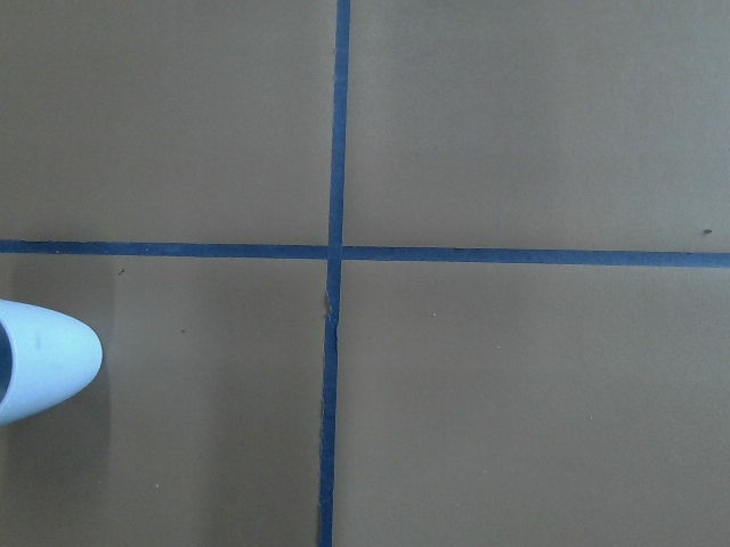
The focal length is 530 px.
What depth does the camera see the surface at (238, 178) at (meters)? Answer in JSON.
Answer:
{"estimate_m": 0.392}
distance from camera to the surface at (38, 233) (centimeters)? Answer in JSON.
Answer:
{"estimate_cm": 39.9}
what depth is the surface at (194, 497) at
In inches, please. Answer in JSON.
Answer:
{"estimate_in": 14.8}
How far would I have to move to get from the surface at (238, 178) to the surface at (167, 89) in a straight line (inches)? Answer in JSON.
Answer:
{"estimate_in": 3.6}
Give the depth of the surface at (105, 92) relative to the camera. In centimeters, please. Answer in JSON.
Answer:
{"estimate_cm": 40.5}
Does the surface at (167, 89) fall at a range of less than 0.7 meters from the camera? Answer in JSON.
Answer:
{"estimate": true}
